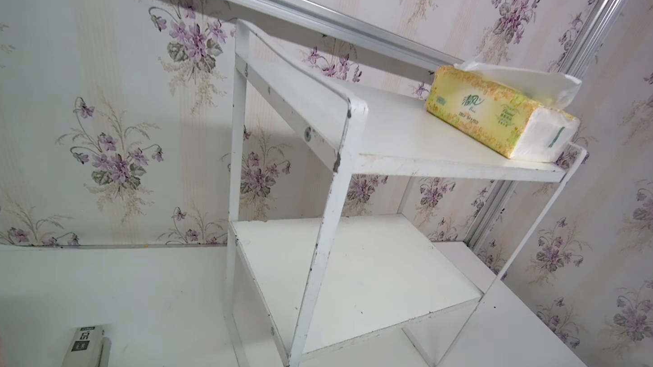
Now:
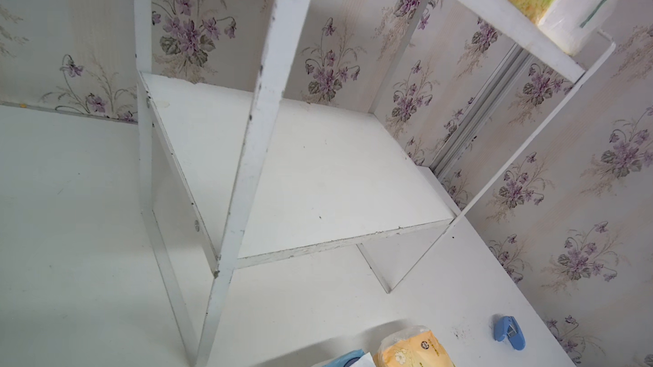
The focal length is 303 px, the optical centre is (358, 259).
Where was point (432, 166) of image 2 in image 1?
[466, 240]
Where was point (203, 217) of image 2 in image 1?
[277, 325]
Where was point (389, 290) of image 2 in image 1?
[433, 366]
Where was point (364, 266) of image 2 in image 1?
[408, 344]
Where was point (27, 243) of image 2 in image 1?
[148, 350]
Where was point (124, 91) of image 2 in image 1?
[212, 223]
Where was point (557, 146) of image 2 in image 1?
[585, 210]
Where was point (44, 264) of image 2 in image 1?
[159, 365]
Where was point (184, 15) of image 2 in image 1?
[254, 166]
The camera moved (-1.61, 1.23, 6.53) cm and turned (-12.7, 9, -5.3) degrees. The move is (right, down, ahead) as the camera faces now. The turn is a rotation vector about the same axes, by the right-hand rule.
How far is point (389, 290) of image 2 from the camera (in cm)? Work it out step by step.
Same point in image 1: (433, 366)
Lens distortion: small, but non-square pixels can throw off triangulation
Depth by eye ≈ 48.6 cm
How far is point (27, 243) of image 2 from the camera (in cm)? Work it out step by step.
Same point in image 1: (148, 350)
Lens distortion: small
With the camera's turn undone = (148, 350) rotated by (12.7, -9, 5.3) degrees = (73, 264)
Disparity in x = 73 - 27 = 46 px
Pixels from centre = 73 - 358 = -285 px
Depth = (focal length · move right - pixels from centre · move ahead) / disparity = (303 · (-1.61) - (-285) · 6.53) / 46 = (-487.83 - (-1861.05)) / 46 = 1373.22 / 46 = 29.9 cm
